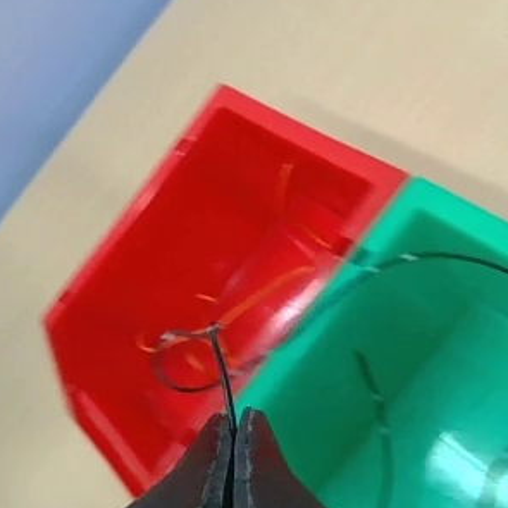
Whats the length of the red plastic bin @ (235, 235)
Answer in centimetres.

17.4

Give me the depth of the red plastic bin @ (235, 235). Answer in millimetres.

346

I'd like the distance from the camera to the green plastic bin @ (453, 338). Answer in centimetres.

28.5

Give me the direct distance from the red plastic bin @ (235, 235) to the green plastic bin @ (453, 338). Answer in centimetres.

12.4

